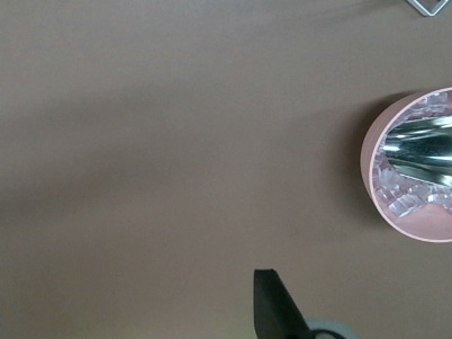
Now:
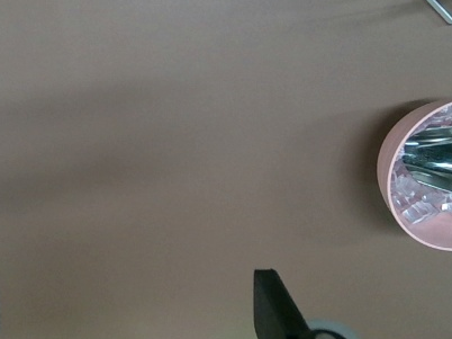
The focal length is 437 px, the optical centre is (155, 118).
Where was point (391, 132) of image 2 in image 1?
[372, 126]
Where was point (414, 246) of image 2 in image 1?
[402, 239]
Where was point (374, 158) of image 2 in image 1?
[358, 153]
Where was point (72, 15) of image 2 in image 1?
[49, 27]
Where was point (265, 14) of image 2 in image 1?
[240, 16]
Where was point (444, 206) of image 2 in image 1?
[430, 198]
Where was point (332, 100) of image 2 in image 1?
[312, 98]
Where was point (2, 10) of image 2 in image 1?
out of view
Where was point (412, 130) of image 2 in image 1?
[390, 122]
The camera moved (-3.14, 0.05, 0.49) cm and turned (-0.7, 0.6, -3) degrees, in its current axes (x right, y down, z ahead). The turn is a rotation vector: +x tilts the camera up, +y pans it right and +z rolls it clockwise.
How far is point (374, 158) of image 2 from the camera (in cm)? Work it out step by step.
Same point in image 1: (358, 153)
Lens distortion: small
With the camera's turn undone = (358, 153) rotated by (0.7, -0.6, 3) degrees = (350, 158)
Parallax in x = 350 − 374 = -24 px
Pixels from centre = 350 − 155 = 195 px
Depth = (focal length × move right − pixels from centre × move ahead) / parallax = (437 × (-3.14) − 195 × 0.49) / (-24) = (-1372.18 − 95.55) / (-24) = -1467.73 / (-24) = 61.2 cm
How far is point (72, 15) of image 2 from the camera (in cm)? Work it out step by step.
Same point in image 1: (49, 27)
Lens distortion: small
With the camera's turn undone = (49, 27) rotated by (0.7, -0.6, 3) degrees = (49, 16)
Parallax in x = 49 − 72 = -23 px
Pixels from centre = 49 − 155 = -106 px
Depth = (focal length × move right − pixels from centre × move ahead) / parallax = (437 × (-3.14) − (-106) × 0.49) / (-23) = (-1372.18 − (-51.94)) / (-23) = -1320.24 / (-23) = 57.4 cm
